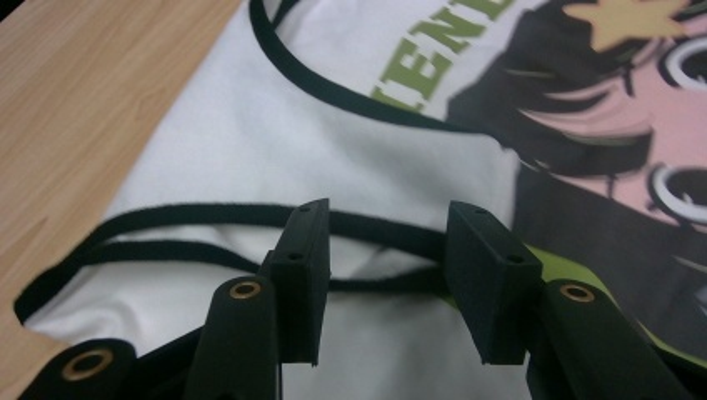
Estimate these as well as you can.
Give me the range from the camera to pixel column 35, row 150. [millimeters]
Approx. 197 millimeters

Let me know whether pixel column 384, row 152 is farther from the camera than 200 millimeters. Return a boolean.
False

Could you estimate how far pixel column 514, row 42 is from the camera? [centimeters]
Approx. 14.2 centimeters

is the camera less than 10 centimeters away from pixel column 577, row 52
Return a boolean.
False

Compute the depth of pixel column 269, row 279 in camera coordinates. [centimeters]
Approx. 7.2 centimeters

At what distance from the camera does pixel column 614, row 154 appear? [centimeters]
Approx. 11.4 centimeters

